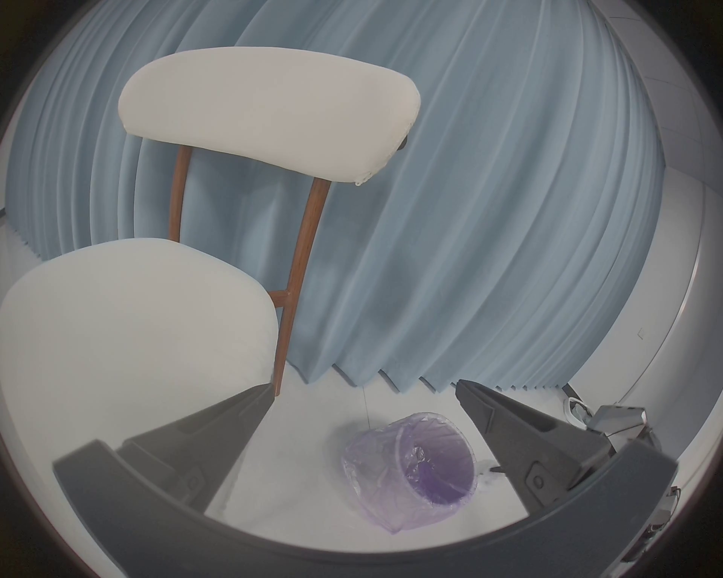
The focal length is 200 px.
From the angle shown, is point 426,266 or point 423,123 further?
point 426,266

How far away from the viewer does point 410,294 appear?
49.1 cm

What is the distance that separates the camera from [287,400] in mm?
545

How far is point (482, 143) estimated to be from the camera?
331 millimetres

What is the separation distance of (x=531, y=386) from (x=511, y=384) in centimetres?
33.2

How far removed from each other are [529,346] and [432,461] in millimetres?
778

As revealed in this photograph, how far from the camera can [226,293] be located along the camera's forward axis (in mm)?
227

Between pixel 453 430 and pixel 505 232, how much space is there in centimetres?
55.2

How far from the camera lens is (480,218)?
0.494m

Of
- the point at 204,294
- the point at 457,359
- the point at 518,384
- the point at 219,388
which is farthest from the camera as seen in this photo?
the point at 518,384

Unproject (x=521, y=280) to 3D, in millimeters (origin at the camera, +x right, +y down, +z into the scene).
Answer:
(559, -32, 564)

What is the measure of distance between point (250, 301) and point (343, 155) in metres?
0.210

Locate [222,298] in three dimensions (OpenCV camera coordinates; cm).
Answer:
(-17.3, 1.2, 21.4)

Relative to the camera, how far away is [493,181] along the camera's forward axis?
39.8 cm

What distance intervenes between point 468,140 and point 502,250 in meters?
0.306

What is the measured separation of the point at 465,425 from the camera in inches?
28.25

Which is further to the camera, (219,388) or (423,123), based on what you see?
(423,123)

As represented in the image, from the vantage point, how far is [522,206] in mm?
425

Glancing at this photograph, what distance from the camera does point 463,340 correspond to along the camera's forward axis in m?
0.723

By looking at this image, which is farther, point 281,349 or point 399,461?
point 281,349

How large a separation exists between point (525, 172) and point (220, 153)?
0.752 meters

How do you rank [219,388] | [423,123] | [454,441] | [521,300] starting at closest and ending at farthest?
[219,388]
[423,123]
[454,441]
[521,300]

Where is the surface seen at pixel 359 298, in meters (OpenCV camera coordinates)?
(-0.005, 0.024, 0.513)
